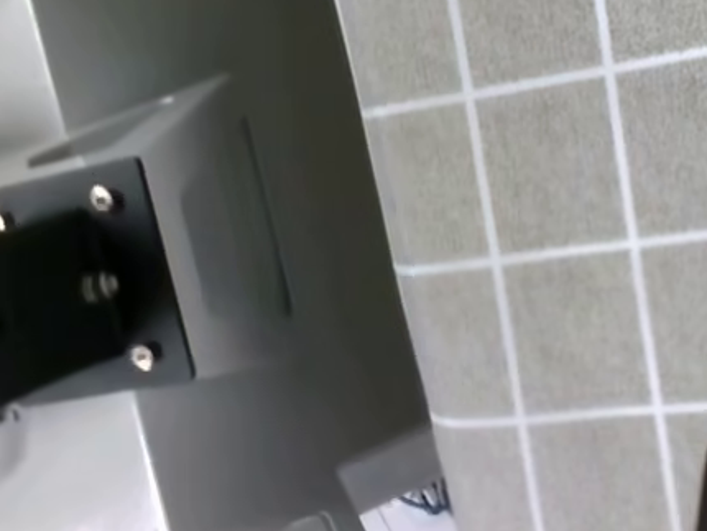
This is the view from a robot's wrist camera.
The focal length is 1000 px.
Prompt: At what distance from the camera does the spot at (541, 314) appear (meters)?
Response: 0.300

Prompt: Is the spot at (602, 477) located more distant from the camera compared to the spot at (278, 377)?
Response: no

Prompt: So how far away from us is the spot at (448, 96) in this picture (meters)?
Response: 0.296

Prompt: Depth-wise, which is further back, the spot at (434, 293) or the spot at (180, 83)?
Response: spot at (180, 83)

Prompt: What is the distance between the spot at (337, 255) and the spot at (602, 477), measured point to point (meters)?
Response: 0.289

Prompt: I'm wondering how far the spot at (434, 293) is from the spot at (448, 96). (in meters)
Response: 0.061

